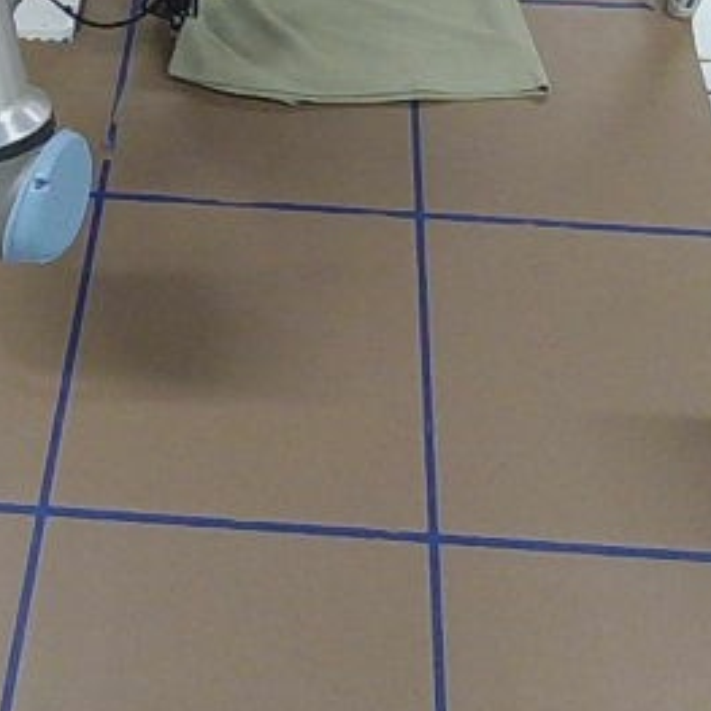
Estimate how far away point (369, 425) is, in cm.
107.3
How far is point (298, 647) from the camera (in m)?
0.947
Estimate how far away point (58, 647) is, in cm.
94.4
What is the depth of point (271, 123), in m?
1.324
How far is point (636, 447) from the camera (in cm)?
106.2
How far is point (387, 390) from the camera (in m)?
1.095
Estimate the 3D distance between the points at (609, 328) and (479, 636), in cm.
39.0
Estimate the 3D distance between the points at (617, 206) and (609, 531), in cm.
42.3
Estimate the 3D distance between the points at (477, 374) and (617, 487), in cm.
18.3
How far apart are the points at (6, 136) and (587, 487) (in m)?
0.691
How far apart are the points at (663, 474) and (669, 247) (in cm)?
29.5
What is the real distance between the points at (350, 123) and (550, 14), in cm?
36.9
